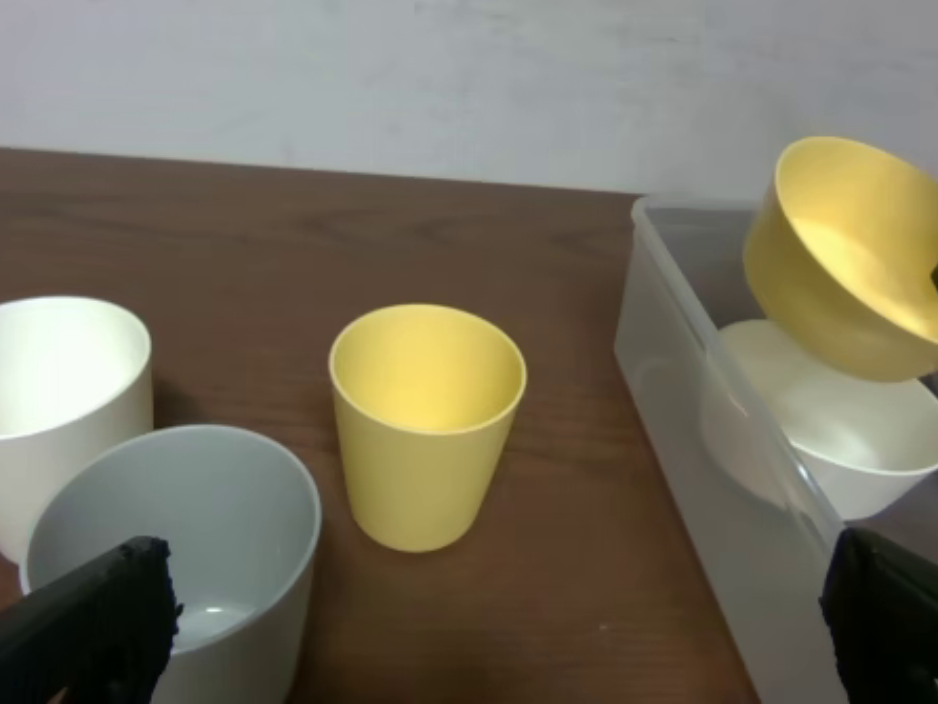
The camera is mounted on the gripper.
> Which piece, left or right, would the white cup @ (22, 391) land in if the picture were sliced top to bottom at a point between the yellow cup @ (427, 368) and the white cup @ (22, 391)?
left
> Does moving the white cup @ (22, 391) a short way to the left in the image take it farther from the yellow cup @ (427, 368)?
yes
> Suppose a robot drags the white bowl @ (867, 429) a little to the left. Relative to the image, is that toward the centre or away from the centre?
toward the centre
